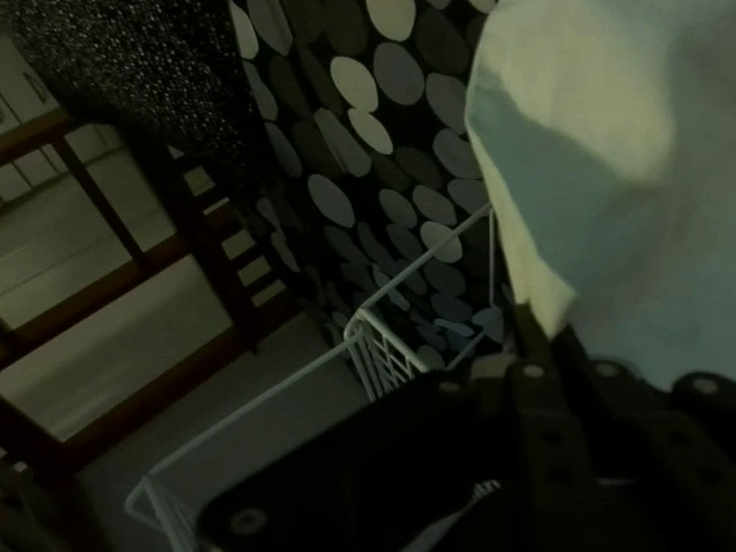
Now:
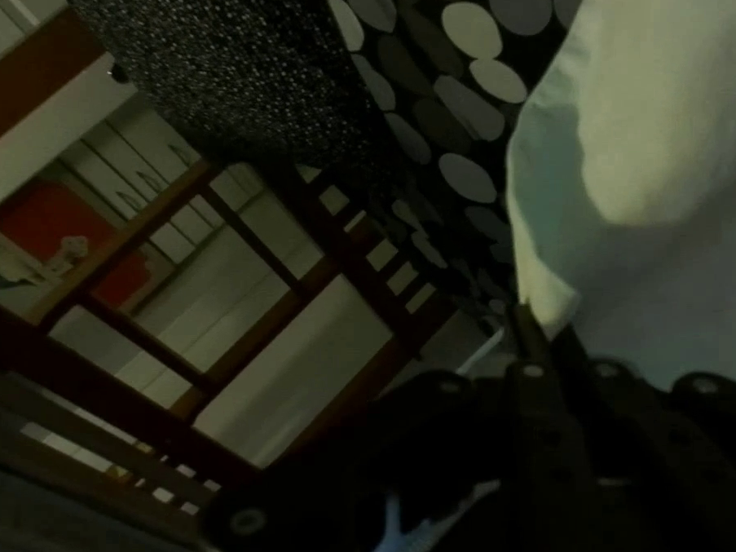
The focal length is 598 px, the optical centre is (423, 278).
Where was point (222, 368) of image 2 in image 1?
[38, 327]
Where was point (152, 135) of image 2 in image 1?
[5, 58]
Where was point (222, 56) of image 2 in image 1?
[107, 27]
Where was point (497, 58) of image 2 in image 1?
[372, 113]
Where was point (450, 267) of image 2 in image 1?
[302, 272]
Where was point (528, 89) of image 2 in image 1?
[394, 146]
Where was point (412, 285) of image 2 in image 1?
[263, 280]
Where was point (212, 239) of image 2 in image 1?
[52, 184]
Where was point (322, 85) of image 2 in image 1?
[207, 81]
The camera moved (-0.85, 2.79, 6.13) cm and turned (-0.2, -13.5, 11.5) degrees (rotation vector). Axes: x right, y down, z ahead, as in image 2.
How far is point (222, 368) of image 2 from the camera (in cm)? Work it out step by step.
Same point in image 1: (38, 327)
Lens distortion: small
Without the rotation = (38, 327) rotated by (0.2, 13.5, -11.5) degrees = (228, 374)
Shift in x = 228 − 222 = 6 px, too small to triangulate
Depth ≈ 135.0 cm
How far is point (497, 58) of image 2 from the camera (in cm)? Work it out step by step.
Same point in image 1: (372, 113)
Lens distortion: small
Without the rotation = (372, 113) rotated by (0.2, 13.5, -11.5) degrees = (480, 110)
Shift in y = 110 − 58 = 52 px
Pixels from centre = 110 − 278 = -168 px
Depth = (focal length × move down − pixels from centre × move ahead) ÷ shift = (598 × 2.79 − (-168) × 6.13) ÷ 52 = (1668.42 − (-1029.84)) ÷ 52 = 2698.26 ÷ 52 = 51.9 cm
